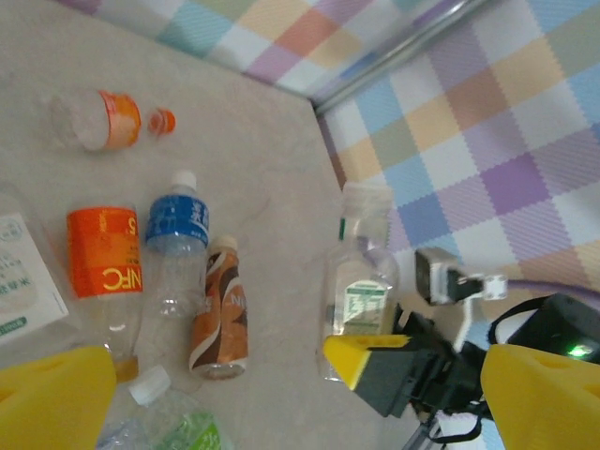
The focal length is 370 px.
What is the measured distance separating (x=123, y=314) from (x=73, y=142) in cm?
16.9

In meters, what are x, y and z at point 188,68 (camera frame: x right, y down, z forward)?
(-0.162, -0.241, 0.560)

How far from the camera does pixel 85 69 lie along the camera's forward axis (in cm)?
42.4

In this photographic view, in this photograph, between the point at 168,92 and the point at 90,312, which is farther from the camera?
the point at 168,92

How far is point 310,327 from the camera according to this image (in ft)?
1.834

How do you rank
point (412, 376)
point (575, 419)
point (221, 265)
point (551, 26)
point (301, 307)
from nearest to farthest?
point (575, 419) → point (412, 376) → point (221, 265) → point (301, 307) → point (551, 26)

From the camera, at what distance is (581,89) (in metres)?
0.591

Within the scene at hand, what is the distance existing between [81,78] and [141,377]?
334 mm

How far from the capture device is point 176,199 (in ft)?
1.263

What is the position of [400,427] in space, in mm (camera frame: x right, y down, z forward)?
(187, 354, 644)

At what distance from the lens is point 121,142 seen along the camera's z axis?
1.270ft

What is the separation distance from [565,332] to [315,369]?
13.53 inches

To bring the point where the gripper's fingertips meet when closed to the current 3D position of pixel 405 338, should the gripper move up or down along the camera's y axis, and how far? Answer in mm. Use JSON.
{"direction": "down", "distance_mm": 52}

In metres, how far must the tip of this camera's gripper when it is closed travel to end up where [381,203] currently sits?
0.215

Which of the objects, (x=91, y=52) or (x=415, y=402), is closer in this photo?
(x=415, y=402)

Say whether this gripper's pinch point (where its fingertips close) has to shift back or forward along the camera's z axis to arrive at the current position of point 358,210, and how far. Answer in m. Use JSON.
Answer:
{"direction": "forward", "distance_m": 0.197}

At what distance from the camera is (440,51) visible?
72.1 cm

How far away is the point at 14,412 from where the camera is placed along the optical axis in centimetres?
6.2

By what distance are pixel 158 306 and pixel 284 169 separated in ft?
1.206

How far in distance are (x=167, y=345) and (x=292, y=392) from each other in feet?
0.627

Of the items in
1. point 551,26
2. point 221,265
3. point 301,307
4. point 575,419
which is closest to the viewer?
point 575,419

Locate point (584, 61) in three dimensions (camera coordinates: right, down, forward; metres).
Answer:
(0.467, -0.266, 0.588)

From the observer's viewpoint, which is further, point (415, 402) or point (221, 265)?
point (221, 265)

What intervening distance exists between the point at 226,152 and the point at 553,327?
1.488 ft

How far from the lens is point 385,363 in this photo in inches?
10.64

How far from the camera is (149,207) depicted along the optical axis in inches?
16.64

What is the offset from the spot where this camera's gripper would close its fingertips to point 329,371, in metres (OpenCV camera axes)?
(0.028, 0.084, 0.209)
